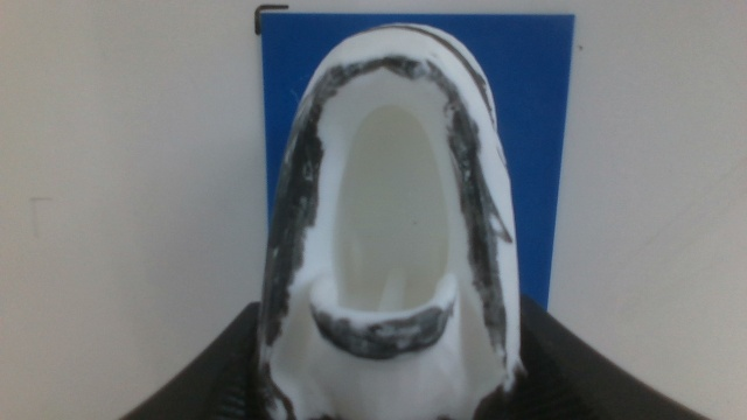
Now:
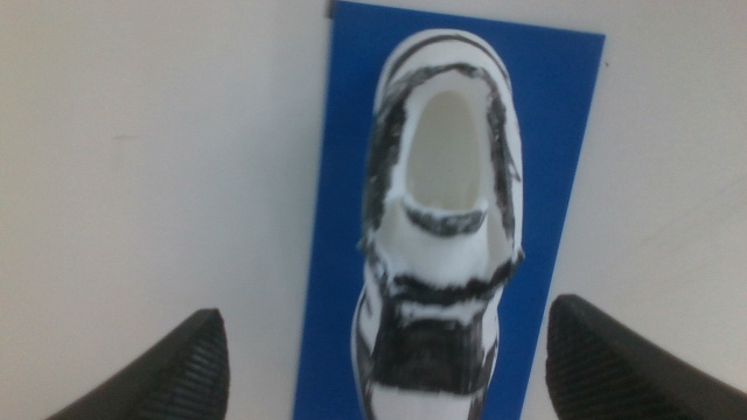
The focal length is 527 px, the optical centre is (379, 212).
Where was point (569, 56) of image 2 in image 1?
[536, 45]
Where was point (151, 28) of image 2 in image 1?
[49, 74]
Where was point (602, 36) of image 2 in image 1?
[571, 17]
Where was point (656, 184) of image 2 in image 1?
[654, 177]
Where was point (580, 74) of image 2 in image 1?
[552, 63]
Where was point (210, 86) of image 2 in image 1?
[129, 132]
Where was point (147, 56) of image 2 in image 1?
[50, 106]
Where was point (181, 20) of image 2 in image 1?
[83, 60]
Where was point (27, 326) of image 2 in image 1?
out of view
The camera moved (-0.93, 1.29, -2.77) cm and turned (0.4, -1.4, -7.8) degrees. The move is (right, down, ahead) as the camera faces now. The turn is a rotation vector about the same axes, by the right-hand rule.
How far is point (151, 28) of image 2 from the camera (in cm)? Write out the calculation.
In image 1: (49, 74)
Lens distortion: small
Corrected for the turn = (49, 74) rotated by (-0.4, 1.4, 7.8) degrees = (88, 38)
Shift in x = 88 - 151 = -63 px
Pixels from centre = 88 - 379 = -291 px
Depth = (focal length * move right - pixels from centre * move ahead) / shift = (527 * (-0.93) - (-291) * (-2.77)) / (-63) = (-490.11 - 806.07) / (-63) = -1296.18 / (-63) = 20.6 cm
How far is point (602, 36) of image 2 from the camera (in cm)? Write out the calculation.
In image 1: (571, 17)
Lens distortion: small
Corrected for the turn = (571, 17) rotated by (-0.4, 1.4, 7.8) degrees = (610, 48)
Shift in y = 48 - 36 = 12 px
Pixels from centre = 48 - 212 = -164 px
Depth = (focal length * move down - pixels from centre * move ahead) / shift = (527 * 1.29 - (-164) * (-2.77)) / 12 = (679.83 - 454.28) / 12 = 225.55 / 12 = 18.8 cm
